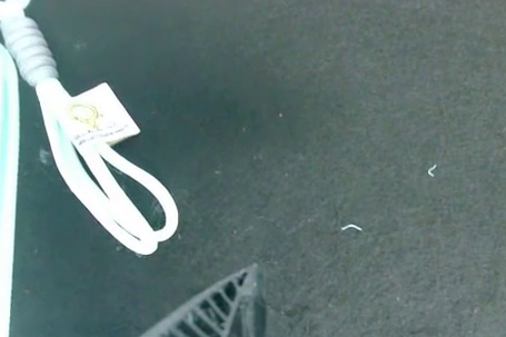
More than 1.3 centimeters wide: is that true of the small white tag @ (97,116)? Yep
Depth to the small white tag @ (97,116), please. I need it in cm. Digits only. 24.6
